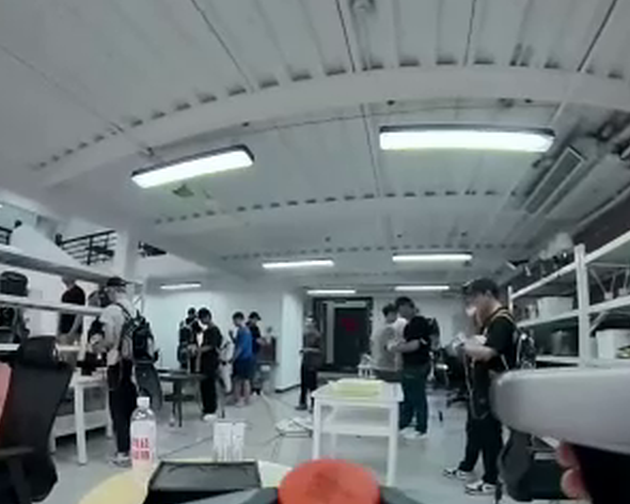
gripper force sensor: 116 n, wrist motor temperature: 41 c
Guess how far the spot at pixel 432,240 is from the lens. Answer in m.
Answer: 5.12 meters.
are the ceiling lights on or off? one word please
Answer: on
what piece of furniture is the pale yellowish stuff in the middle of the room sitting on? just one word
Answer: table
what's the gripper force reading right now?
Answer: it's 116 n
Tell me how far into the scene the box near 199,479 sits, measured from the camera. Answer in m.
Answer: 0.56 meters.
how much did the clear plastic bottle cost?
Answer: can't tell from the photo
